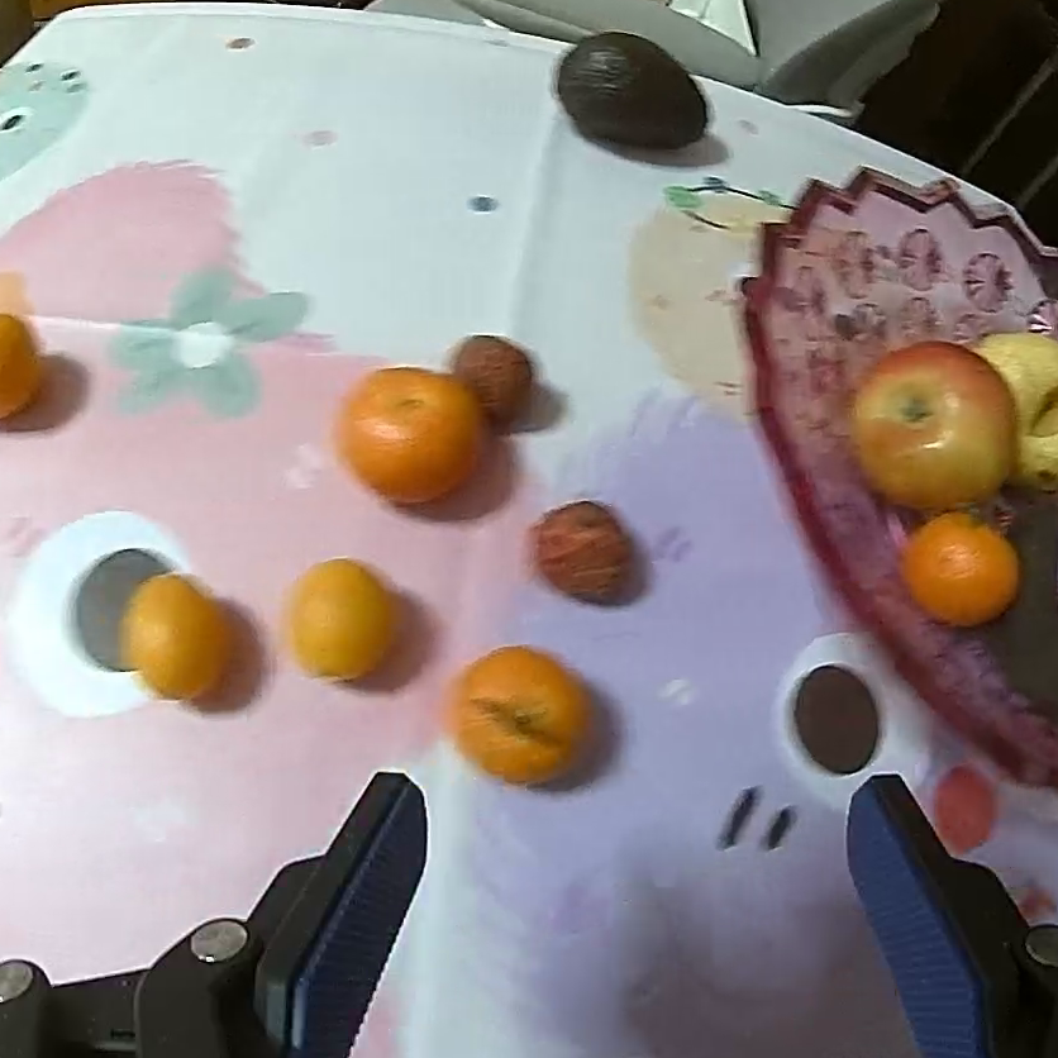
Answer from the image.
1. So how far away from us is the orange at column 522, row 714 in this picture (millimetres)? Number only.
208
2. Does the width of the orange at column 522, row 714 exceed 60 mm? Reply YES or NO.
NO.
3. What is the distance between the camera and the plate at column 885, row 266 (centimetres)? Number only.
30.8
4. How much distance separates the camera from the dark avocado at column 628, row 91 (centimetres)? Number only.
31.2
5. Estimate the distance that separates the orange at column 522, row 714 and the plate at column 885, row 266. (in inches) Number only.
9.7
